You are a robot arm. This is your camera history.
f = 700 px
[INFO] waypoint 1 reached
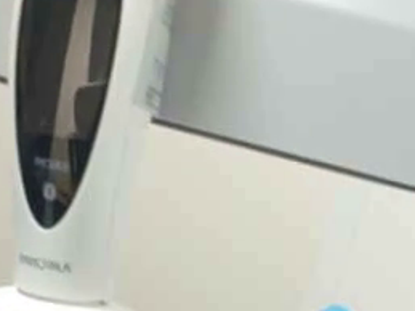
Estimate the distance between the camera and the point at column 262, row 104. 19cm.
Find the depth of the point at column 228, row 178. 104cm.
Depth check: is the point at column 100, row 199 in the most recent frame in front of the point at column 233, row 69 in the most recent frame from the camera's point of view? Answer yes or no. Yes.
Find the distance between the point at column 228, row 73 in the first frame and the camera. 19cm.
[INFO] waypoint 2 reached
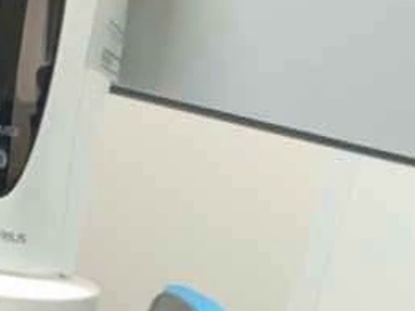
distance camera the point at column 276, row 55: 18cm.
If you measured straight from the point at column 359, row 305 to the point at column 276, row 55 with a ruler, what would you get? 26cm.
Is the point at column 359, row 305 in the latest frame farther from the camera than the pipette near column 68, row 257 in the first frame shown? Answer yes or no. Yes.
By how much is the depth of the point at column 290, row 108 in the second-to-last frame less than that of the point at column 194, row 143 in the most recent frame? 84cm.
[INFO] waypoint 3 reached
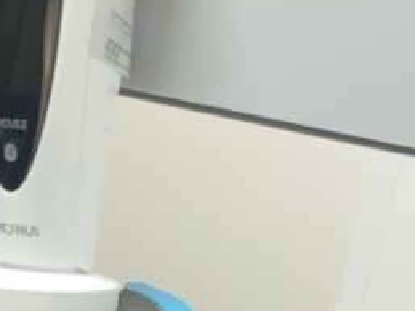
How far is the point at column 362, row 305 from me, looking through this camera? 45cm.
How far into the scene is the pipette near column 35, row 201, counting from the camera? 11cm.
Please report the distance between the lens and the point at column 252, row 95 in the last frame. 18cm.
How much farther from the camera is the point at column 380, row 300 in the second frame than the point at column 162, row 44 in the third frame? 20cm.
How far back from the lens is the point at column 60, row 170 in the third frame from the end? 17cm.
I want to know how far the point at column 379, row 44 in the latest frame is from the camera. 17cm.
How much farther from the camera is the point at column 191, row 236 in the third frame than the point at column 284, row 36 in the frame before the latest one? 88cm.
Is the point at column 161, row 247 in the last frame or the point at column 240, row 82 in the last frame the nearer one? The point at column 240, row 82 in the last frame.
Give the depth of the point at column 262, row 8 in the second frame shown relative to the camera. 18cm.
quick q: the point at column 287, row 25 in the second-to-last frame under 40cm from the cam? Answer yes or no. Yes.
